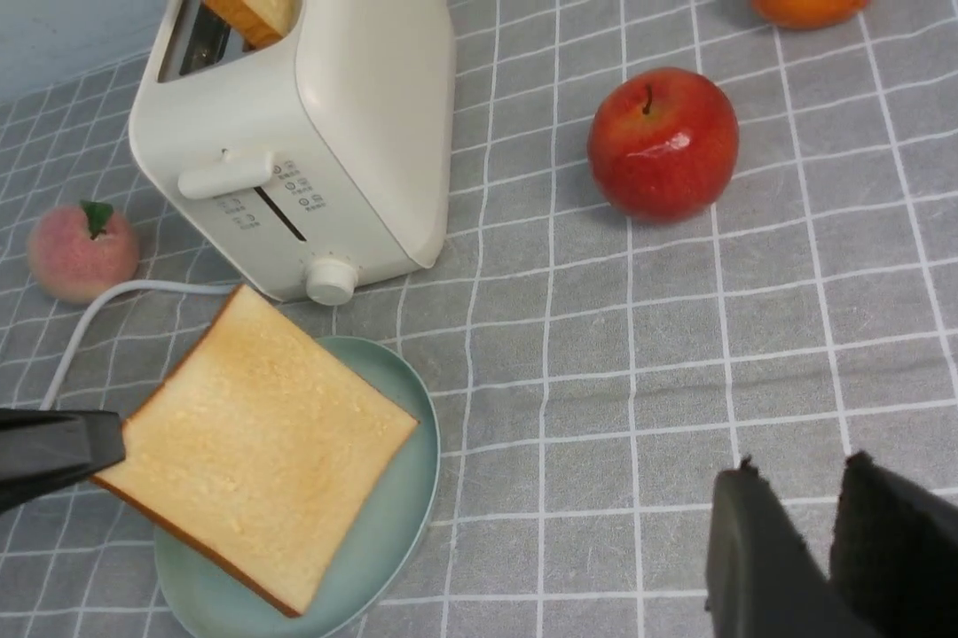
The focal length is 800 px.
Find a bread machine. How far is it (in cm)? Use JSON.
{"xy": [292, 134], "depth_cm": 40.8}
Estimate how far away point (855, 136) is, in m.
0.469
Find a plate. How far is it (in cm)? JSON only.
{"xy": [221, 610], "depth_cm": 45.1}
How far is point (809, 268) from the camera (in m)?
0.437
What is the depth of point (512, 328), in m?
0.494
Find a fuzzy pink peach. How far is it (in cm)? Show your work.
Pixel: (82, 262)
Edge pixels: (56, 207), (105, 290)
Span in pixels = sqrt((105 - 56)**2 + (290 - 207)**2) = 96 px
True span ~ 7.0 cm
Distance from the camera = focal length * true span / span in pixels = 800 * 7.0 / 96 = 58.3 cm
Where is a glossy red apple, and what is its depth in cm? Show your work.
Pixel: (663, 144)
Edge pixels: (644, 219), (682, 69)
Span in pixels = sqrt((682 - 644)**2 + (219 - 69)**2) = 155 px
True span ~ 8.3 cm
Distance from the camera = focal length * true span / span in pixels = 800 * 8.3 / 155 = 42.8 cm
